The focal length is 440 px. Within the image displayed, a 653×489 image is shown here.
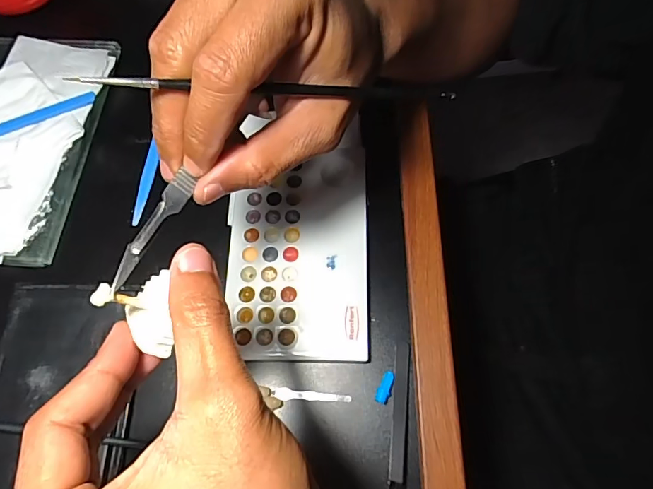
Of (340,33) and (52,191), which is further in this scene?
(52,191)

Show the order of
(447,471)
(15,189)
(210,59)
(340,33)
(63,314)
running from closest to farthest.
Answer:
(210,59), (340,33), (447,471), (63,314), (15,189)

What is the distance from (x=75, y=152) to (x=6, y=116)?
0.063m

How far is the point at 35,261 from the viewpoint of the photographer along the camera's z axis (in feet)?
1.031

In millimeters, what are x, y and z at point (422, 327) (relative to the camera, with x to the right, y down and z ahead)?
(61, 53, 282)

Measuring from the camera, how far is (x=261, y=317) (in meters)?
0.285

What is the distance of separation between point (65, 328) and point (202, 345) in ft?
0.602

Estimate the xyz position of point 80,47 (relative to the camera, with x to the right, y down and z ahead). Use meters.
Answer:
(-0.206, -0.165, 0.372)

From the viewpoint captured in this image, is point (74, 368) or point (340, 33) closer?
point (340, 33)

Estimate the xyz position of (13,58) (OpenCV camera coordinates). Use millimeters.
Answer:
(-258, -153, 366)

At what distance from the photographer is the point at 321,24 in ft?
0.547

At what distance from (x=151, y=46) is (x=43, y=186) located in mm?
219

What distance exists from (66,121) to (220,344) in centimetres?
28.7

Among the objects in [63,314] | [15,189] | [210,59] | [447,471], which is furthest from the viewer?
[15,189]

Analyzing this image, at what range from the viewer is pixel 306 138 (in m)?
0.192

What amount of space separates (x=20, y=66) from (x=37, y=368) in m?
0.247

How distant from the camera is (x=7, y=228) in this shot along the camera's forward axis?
0.313 metres

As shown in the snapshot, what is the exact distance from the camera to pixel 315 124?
0.192 metres

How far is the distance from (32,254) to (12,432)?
11.8 centimetres

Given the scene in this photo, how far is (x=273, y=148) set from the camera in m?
0.187

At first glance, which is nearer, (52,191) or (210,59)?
(210,59)

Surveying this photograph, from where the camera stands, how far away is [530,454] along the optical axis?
45.0 centimetres

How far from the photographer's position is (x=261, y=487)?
0.135m
